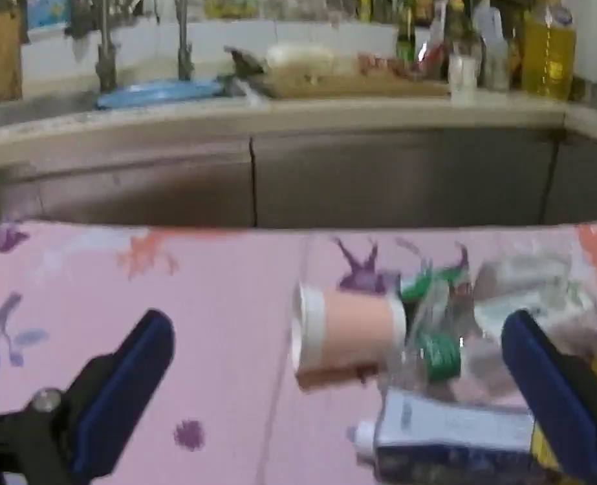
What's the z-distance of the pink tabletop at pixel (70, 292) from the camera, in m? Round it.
0.41 m
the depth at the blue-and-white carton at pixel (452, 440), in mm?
208 mm
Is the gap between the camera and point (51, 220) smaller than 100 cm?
yes
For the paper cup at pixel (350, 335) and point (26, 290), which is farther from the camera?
point (26, 290)
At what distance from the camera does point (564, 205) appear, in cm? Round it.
85 cm
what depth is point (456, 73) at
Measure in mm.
959 mm
